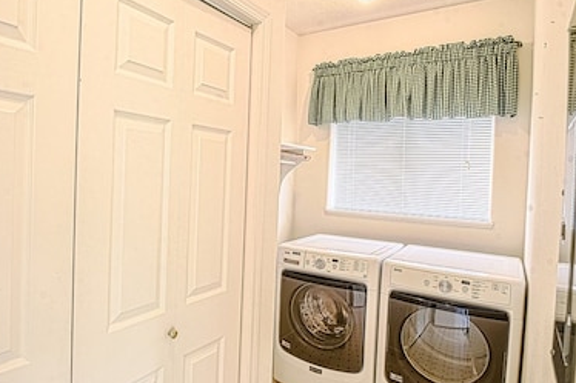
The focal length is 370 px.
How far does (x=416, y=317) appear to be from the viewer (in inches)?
87.1

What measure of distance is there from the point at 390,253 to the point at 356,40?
1748 mm

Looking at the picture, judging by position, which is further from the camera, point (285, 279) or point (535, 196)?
point (285, 279)

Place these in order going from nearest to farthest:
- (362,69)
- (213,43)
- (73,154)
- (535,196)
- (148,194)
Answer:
(73,154), (148,194), (213,43), (535,196), (362,69)

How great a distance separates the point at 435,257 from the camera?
245 cm

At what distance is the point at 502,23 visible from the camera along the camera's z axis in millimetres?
2742

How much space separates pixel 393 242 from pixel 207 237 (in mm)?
2014

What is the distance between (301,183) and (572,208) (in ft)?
8.23

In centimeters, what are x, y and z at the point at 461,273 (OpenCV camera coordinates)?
(86, 42, 214)

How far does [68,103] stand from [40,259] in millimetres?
379

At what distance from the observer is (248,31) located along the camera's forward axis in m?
1.46

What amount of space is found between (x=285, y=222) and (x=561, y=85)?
7.63 feet

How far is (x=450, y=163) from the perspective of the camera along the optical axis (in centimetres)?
294

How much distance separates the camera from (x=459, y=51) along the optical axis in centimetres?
274

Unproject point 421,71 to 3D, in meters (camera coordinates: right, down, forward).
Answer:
(0.91, -0.87, 2.83)

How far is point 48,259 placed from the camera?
2.61 feet

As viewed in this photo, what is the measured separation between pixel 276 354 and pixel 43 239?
2140 millimetres

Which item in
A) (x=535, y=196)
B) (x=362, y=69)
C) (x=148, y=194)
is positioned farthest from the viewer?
(x=362, y=69)

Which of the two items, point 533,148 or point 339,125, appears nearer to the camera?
point 533,148

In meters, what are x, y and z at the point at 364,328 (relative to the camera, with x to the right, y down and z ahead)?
(0.42, 0.81, 2.34)

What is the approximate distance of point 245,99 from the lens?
1452 mm

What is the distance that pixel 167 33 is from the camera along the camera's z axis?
1.08 metres

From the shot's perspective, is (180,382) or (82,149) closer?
(82,149)
